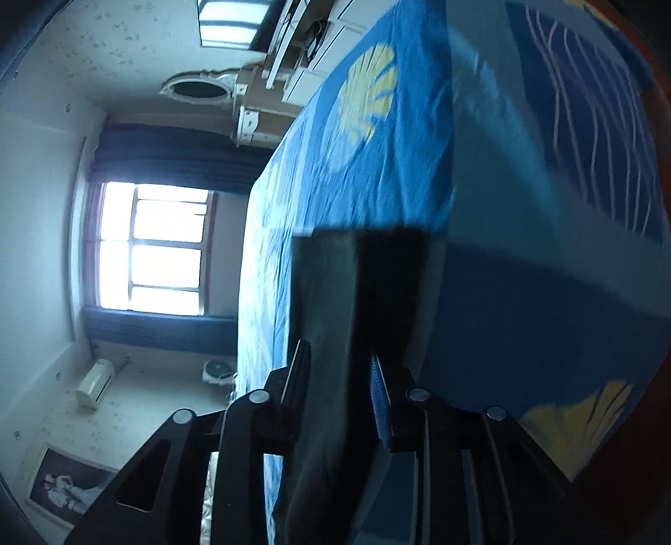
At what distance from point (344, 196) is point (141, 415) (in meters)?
3.013

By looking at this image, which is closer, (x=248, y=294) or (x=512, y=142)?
(x=512, y=142)

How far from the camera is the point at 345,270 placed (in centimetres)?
16.1

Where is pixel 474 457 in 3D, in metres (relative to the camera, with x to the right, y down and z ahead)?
(0.044, 0.058, 0.057)

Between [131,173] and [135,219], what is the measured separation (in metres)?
0.637

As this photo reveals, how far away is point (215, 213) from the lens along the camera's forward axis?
2908 mm

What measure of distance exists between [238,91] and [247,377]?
2.307 metres

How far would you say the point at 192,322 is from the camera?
2848mm

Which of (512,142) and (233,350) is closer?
(512,142)

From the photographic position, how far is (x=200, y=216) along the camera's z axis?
2960mm

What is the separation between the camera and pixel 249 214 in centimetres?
141.9

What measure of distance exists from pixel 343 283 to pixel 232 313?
3.301m

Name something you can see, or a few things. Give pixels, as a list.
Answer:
- window [167, 248]
- black pants [361, 294]

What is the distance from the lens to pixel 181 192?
281.9 centimetres

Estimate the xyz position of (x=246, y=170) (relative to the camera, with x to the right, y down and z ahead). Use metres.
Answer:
(-1.068, -1.220, 2.802)

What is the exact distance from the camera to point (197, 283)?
3.068 m

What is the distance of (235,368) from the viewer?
2823mm

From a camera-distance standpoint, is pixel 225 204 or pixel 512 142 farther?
pixel 225 204
